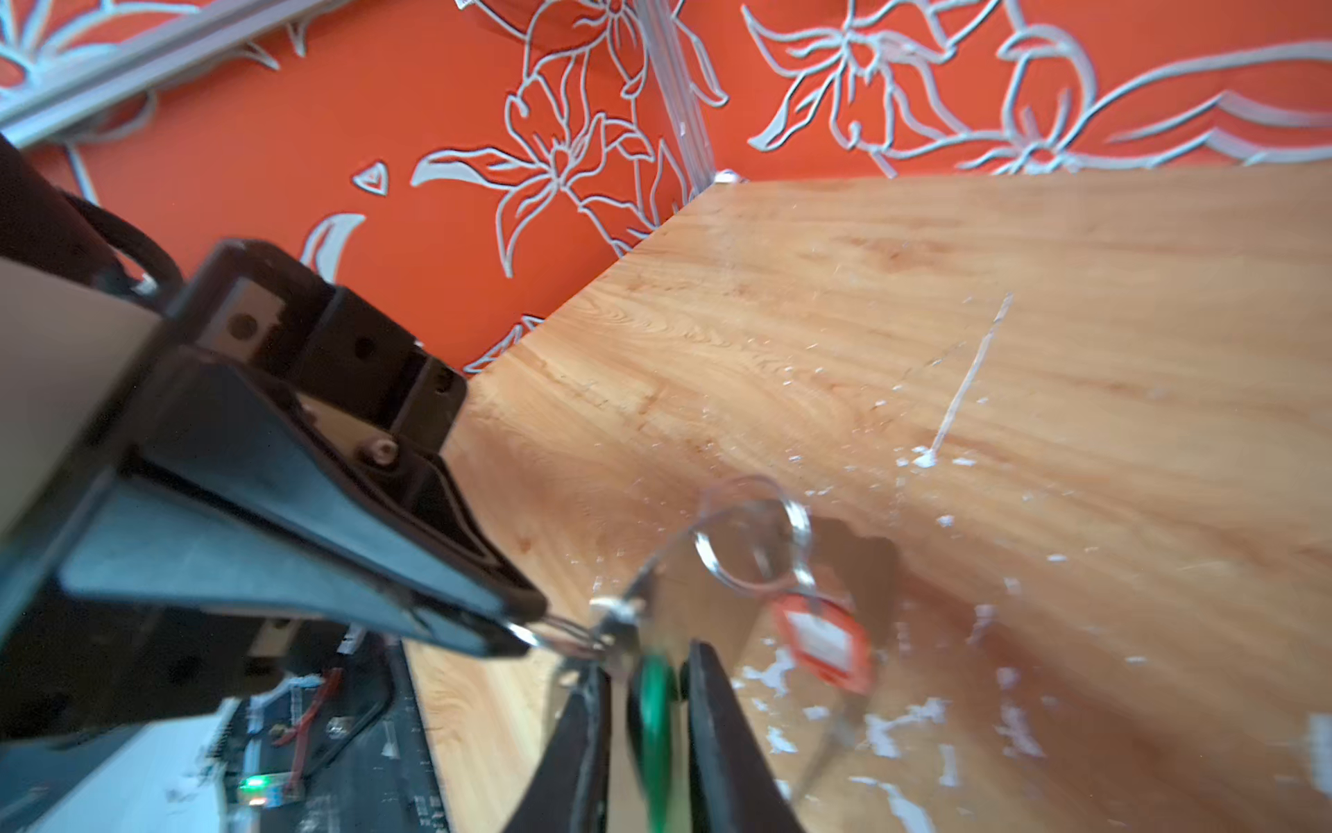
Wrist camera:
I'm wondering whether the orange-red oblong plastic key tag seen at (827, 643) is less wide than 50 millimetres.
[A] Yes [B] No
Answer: A
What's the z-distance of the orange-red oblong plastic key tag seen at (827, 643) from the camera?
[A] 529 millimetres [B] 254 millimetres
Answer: B
